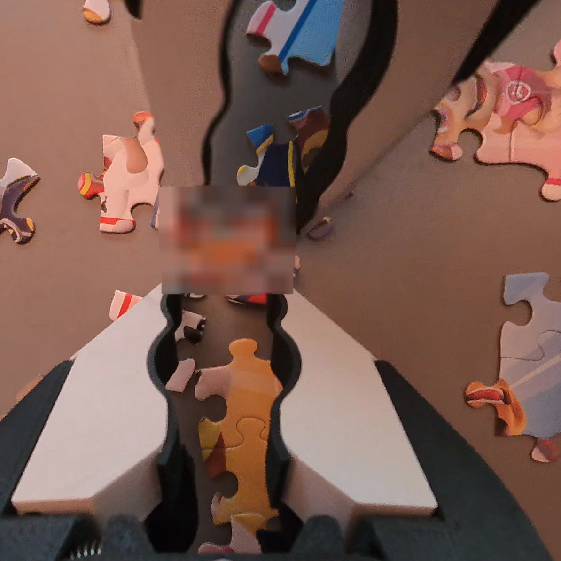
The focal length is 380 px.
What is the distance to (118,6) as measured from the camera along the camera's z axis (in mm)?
161

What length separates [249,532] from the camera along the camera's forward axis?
0.143 m

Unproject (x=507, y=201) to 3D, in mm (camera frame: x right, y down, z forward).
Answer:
(90, -30, 176)

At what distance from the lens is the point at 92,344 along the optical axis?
0.299 feet

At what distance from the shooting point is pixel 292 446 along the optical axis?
0.070 m

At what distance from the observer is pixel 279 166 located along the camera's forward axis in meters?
0.163

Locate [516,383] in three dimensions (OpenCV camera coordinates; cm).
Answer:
(9.4, 4.4, 16.7)

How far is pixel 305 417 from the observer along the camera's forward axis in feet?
0.251

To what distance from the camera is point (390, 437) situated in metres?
0.075

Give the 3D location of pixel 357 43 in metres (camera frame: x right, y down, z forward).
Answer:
(0.021, -0.069, 0.128)

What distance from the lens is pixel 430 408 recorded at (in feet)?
0.273

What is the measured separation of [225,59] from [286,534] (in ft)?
0.545

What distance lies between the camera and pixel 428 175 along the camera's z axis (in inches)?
6.78
